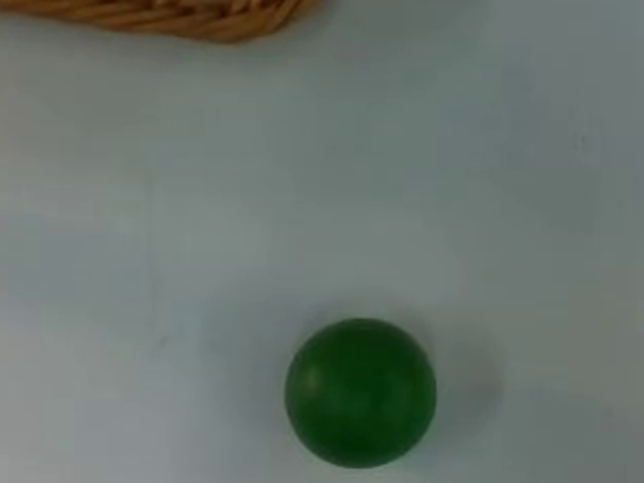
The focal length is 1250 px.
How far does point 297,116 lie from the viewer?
1.357ft

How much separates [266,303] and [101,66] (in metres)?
0.099

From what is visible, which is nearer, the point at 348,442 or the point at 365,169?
the point at 348,442

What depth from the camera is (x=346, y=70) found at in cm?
41.7

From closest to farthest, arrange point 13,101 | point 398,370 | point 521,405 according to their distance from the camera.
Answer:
point 398,370 < point 521,405 < point 13,101

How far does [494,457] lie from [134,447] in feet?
0.362

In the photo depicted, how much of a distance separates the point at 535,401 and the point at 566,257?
0.047 m

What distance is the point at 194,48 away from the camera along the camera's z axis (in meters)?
0.422

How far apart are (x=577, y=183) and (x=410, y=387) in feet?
0.318

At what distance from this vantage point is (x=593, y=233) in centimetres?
39.8

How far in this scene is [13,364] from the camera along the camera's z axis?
1.294 feet

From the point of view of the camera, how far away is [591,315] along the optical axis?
0.390 m

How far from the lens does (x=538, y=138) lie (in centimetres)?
40.8

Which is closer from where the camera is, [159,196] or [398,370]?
[398,370]

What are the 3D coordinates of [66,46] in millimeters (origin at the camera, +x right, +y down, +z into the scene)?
(-86, -66, 424)

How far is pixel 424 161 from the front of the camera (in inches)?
16.03

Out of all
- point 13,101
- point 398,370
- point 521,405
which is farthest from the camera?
point 13,101

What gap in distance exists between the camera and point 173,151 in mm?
412

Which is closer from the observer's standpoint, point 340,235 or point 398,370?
point 398,370

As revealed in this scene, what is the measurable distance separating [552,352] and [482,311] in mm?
25

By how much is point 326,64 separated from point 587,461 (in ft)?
0.505

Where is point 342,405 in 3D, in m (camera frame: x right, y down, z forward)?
(0.006, 0.046, 0.350)

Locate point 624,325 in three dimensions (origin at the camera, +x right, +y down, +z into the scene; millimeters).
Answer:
(94, 26, 389)
